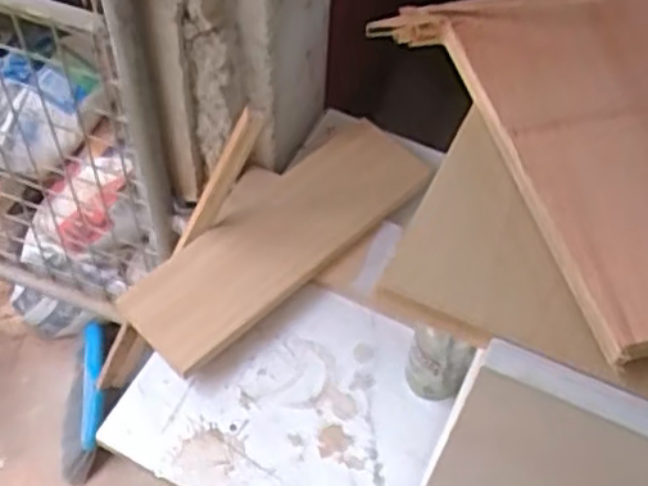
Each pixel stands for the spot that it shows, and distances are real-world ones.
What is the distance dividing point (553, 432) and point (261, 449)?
454mm

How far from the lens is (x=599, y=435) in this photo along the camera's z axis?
43.6cm

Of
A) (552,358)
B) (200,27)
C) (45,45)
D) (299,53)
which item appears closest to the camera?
(552,358)

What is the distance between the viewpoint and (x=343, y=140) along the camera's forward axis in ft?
3.38

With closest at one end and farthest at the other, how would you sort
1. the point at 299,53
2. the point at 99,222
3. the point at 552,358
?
the point at 552,358 < the point at 299,53 < the point at 99,222

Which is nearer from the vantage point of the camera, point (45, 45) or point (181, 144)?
point (181, 144)

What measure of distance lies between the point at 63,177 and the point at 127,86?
0.37m

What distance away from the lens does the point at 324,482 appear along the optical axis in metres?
0.83

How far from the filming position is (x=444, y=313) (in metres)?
0.45

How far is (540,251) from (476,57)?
15.7cm

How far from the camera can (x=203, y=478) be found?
831 millimetres

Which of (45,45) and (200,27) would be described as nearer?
(200,27)

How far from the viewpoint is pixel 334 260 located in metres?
0.95

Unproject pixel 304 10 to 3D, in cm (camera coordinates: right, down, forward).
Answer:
(-2.2, -26.0, 92.7)

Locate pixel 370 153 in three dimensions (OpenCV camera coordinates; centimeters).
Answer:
(5.6, -10.9, 100.9)

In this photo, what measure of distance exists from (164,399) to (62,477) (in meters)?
0.60

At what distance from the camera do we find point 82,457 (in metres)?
1.34

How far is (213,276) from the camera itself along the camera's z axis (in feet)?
3.04

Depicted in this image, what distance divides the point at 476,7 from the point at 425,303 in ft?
0.76

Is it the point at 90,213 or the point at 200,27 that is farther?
the point at 90,213

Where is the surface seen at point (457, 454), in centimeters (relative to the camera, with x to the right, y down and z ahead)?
(8.2, 13.0, 51.3)

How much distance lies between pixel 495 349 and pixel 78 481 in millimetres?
1090

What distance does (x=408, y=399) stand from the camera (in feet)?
2.89
